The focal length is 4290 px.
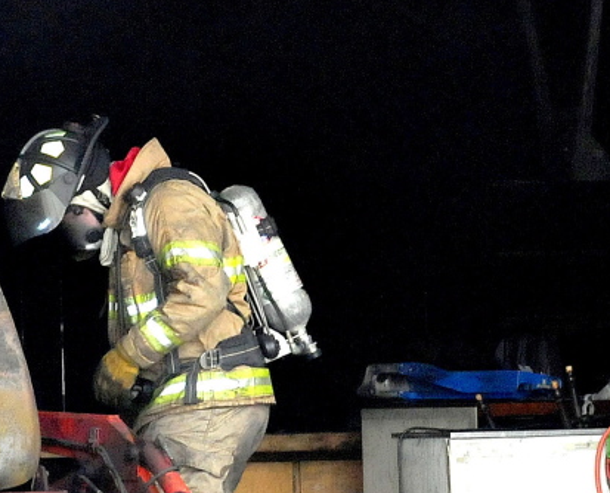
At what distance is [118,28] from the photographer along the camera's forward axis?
30002mm

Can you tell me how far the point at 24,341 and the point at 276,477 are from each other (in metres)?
8.95

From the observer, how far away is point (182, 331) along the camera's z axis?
1673 centimetres

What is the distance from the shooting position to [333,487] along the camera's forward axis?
20.1m

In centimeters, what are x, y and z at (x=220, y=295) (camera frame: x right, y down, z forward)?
(-33, 19, 1684)

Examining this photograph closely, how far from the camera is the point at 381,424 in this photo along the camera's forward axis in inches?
784

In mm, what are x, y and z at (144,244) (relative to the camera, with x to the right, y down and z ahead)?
(-640, -9, 17098)

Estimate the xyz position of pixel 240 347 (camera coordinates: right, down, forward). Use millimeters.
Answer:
(-262, 407, 17287)

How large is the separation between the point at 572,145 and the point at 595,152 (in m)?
0.19

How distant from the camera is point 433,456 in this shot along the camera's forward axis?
17715 mm

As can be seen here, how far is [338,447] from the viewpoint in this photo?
2008 centimetres

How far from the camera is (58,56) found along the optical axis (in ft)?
97.0

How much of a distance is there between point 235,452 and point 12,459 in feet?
5.20

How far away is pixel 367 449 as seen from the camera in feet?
65.3

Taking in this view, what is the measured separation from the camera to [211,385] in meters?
17.1
